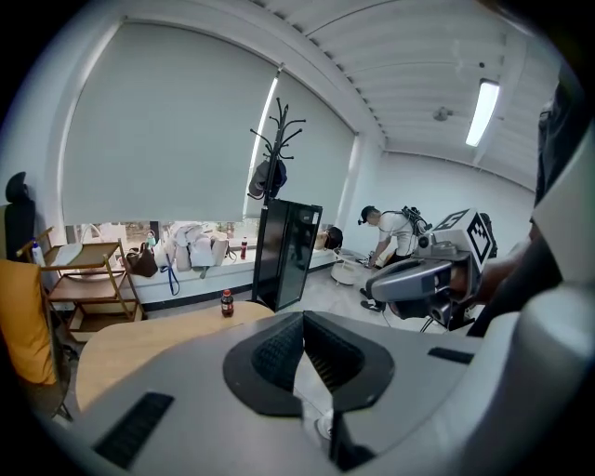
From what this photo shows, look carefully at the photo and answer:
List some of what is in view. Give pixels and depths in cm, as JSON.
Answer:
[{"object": "person", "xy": [387, 239], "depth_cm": 145.3}]

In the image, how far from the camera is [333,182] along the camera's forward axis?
2.16m

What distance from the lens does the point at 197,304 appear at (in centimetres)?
109.3

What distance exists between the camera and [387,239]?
1.45 meters

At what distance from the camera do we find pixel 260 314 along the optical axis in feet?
2.30

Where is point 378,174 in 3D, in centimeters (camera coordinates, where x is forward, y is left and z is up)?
(275.4, -177.4, 145.9)

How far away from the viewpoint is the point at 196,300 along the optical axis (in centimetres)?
109.4

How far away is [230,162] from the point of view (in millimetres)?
1120

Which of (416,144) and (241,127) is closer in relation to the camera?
(241,127)

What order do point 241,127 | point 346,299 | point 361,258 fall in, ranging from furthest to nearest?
point 361,258
point 346,299
point 241,127

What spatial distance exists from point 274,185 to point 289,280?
84.4 cm

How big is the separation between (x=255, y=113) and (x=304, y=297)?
6.822 ft

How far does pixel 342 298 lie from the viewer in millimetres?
1726

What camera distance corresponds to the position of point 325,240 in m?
2.31

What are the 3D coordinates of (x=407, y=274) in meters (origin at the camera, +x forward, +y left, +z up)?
(0.128, -0.116, -0.039)

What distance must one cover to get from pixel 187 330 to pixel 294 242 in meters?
0.92

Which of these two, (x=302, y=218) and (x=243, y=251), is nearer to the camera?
(x=302, y=218)

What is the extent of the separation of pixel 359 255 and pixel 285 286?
4.789ft
